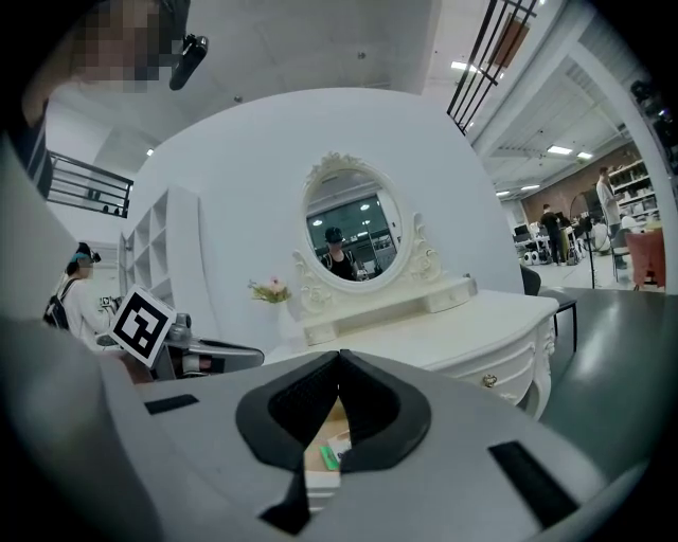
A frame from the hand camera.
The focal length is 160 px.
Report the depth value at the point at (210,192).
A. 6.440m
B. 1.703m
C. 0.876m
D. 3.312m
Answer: C
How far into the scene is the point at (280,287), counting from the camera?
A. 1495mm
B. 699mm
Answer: B
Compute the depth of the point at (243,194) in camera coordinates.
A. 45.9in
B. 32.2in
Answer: B
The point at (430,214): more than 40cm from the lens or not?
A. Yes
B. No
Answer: A
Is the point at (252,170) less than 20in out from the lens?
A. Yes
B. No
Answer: B
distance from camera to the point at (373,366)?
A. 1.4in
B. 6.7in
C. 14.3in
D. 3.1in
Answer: D
